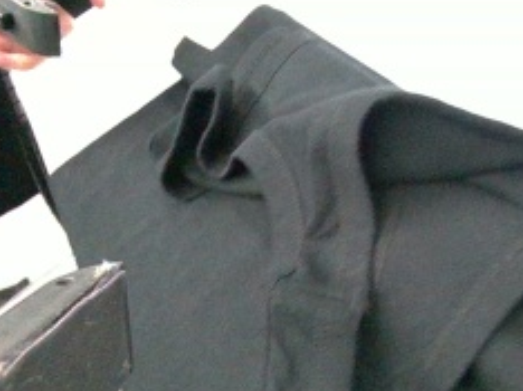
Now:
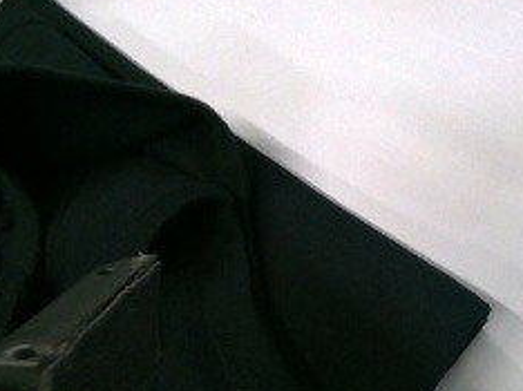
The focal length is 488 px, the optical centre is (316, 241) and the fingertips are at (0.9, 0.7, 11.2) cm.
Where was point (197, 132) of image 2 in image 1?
out of view
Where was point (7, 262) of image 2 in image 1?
[334, 270]
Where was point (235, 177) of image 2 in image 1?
out of view
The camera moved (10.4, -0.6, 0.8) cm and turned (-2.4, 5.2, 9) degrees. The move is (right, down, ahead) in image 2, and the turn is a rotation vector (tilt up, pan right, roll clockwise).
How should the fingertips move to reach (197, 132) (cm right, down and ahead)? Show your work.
Match in image 1: out of view, so can't triangulate
Estimated depth ≈ 17.7 cm
Right of the camera = (x − centre x) × depth ÷ focal length = (197 − 316) × 17.7 ÷ 488 = -4.3 cm
Down from the camera = (y − centre y) × depth ÷ focal length = (132 − 241) × 17.7 ÷ 488 = -4.0 cm
Offset = (right, down, depth) − fingertips = (-4.3, -4.0, 17.7) − (0.9, 0.7, 11.2) = (-5.2, -4.7, 6.5) cm
Would the fingertips close on that exact spot? no
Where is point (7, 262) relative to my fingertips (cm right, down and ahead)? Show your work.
Match in image 1: (334, 270)
Lens distortion: small
Without the rotation = (334, 270) rotated by (2.4, -5.2, -9) degrees = (293, 250)
Shift in x = 293 − 7 = 286 px
Pixels from centre = 293 − 316 = -23 px
Depth = (focal length × move right − pixels from centre × move ahead) ÷ shift = (488 × 10.4 − (-23) × 0.8) ÷ 286 = (5075.2 − (-18.4)) ÷ 286 = 5093.6 ÷ 286 = 17.8 cm
Right of the camera = (x − centre x) × depth ÷ focal length = (7 − 316) × 17.8 ÷ 488 = -11.3 cm
Down from the camera = (y − centre y) × depth ÷ focal length = (262 − 241) × 17.8 ÷ 488 = 0.8 cm
Offset = (right, down, depth) − fingertips = (-11.3, 0.8, 17.8) − (0.9, 0.7, 11.2) = (-12.2, 0.1, 6.6) cm
Would the fingertips close on that exact spot? no
